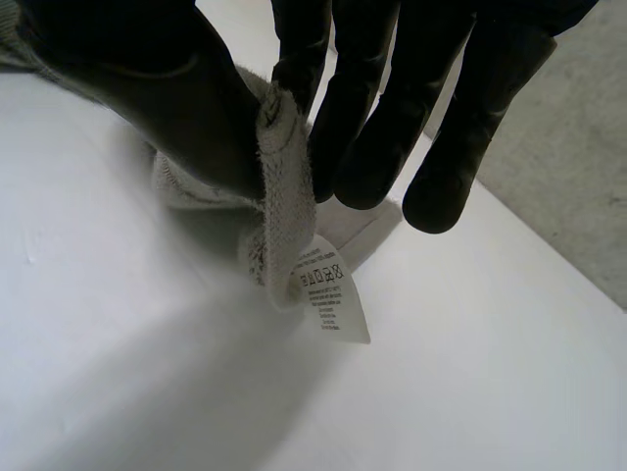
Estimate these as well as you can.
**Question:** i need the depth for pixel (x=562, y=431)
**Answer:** About 319 mm.

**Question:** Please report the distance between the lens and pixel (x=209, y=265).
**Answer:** It's about 255 mm away.

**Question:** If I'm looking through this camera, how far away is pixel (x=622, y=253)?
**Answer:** Roughly 561 mm.

